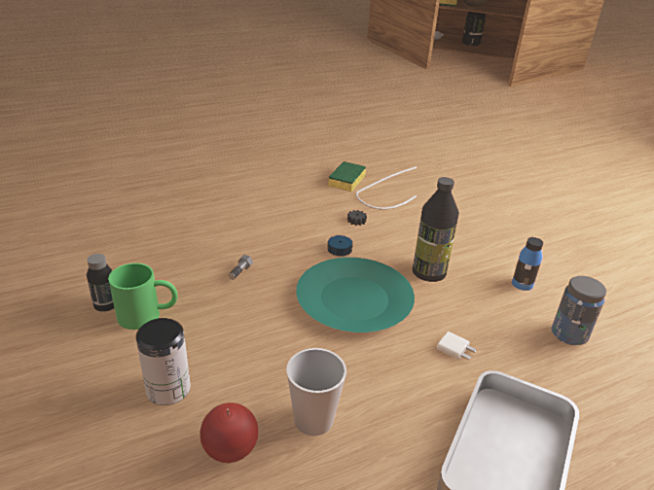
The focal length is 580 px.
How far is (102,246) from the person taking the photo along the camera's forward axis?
1.195m

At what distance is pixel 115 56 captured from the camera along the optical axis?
2220 mm

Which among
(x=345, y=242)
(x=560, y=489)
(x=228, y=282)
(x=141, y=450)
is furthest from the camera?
(x=345, y=242)

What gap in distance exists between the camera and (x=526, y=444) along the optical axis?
840mm

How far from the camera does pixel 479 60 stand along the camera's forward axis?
240.3 cm

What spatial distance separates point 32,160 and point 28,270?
492 millimetres

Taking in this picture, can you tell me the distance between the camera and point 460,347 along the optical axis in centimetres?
98.1

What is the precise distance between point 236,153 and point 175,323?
0.829 meters

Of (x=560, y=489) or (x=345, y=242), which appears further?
(x=345, y=242)

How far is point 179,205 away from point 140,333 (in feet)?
1.882

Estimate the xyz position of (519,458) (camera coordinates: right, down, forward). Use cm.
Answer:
(26.9, 30.0, 82.0)

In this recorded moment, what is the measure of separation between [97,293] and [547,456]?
2.501 ft

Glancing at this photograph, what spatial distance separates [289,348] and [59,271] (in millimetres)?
489

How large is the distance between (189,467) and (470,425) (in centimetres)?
40.7

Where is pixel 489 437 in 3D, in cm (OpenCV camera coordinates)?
(23.4, 28.0, 84.6)

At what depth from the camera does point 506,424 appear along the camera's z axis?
0.868 metres

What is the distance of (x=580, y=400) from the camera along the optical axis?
918 millimetres

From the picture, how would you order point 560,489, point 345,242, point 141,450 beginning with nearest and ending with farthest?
point 560,489
point 141,450
point 345,242

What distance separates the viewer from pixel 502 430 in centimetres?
85.9

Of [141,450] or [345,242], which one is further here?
[345,242]

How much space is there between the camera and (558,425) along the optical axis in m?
0.871

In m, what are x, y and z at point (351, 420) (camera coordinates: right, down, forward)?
(0.037, 0.260, 0.863)
